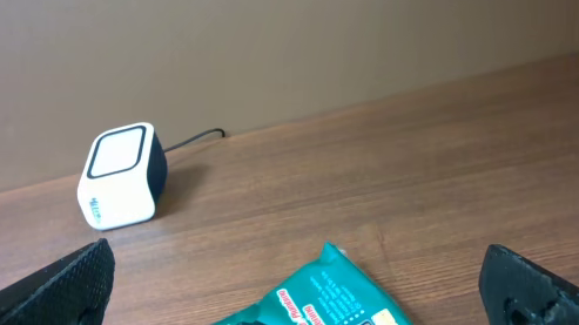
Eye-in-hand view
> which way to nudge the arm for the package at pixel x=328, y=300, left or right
Right.
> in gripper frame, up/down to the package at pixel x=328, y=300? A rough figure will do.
Down 0.16 meters.
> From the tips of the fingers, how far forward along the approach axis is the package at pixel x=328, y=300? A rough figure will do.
0.12 meters.
